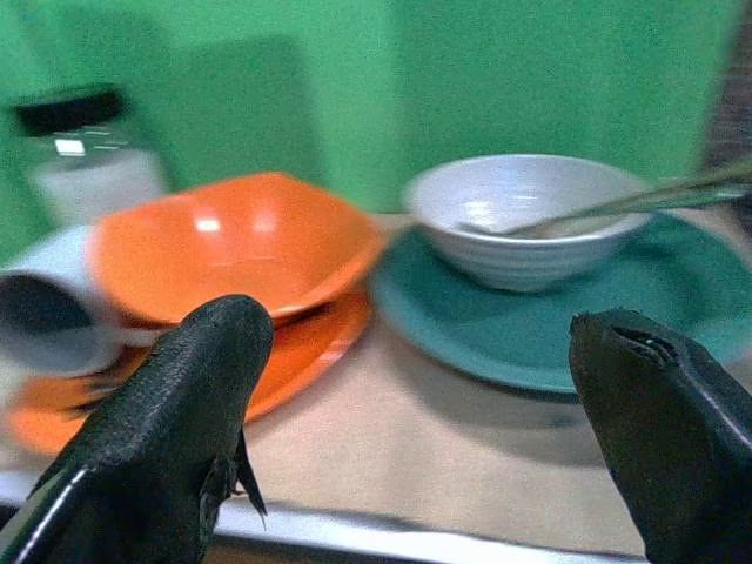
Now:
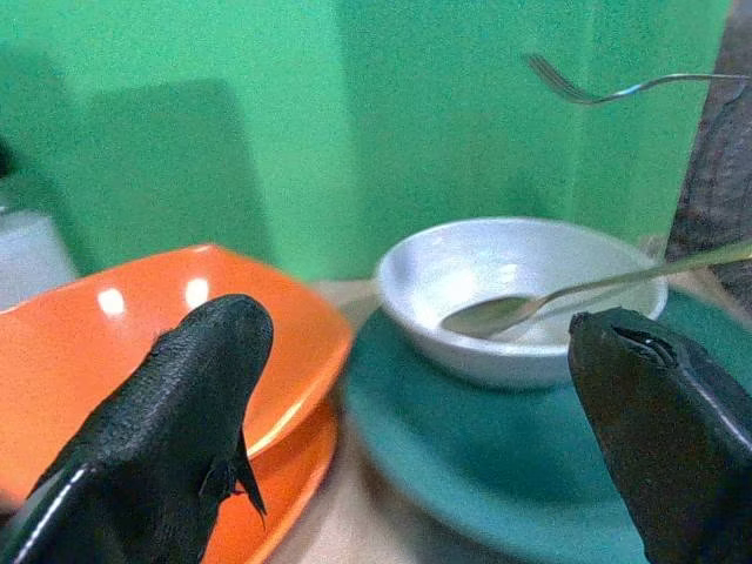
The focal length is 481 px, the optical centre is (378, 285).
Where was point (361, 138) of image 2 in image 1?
[406, 86]
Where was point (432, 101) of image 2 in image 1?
[469, 54]
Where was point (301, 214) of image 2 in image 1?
[353, 154]
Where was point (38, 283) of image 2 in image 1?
[142, 201]
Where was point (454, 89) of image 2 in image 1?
[488, 43]
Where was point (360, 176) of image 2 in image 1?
[404, 121]
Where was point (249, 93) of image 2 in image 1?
[314, 46]
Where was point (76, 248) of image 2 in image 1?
[170, 178]
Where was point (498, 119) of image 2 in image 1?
[527, 70]
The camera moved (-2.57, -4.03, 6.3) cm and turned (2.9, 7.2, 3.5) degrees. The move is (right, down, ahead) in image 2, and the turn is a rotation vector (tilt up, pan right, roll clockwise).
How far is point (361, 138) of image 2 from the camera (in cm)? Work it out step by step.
Match in image 1: (406, 86)
Lens distortion: small
With the camera's turn undone = (406, 86) rotated by (-2.9, -7.2, -3.5) degrees = (334, 114)
Parallax in x = 334 - 361 = -27 px
Pixels from centre = 334 - 378 = -44 px
Depth = (focal length · move right - pixels from centre · move ahead) / parallax = (481 · (-2.57) - (-44) · 6.3) / (-27) = (-1236.17 - (-277.2)) / (-27) = -958.97 / (-27) = 35.5 cm
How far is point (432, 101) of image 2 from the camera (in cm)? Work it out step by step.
Match in image 1: (469, 54)
Lens distortion: small
With the camera's turn undone = (469, 54) rotated by (-2.9, -7.2, -3.5) degrees = (393, 83)
Parallax in x = 393 - 432 = -39 px
Pixels from centre = 393 - 378 = 15 px
Depth = (focal length · move right - pixels from centre · move ahead) / parallax = (481 · (-2.57) - 15 · 6.3) / (-39) = (-1236.17 - 94.5) / (-39) = -1330.67 / (-39) = 34.1 cm
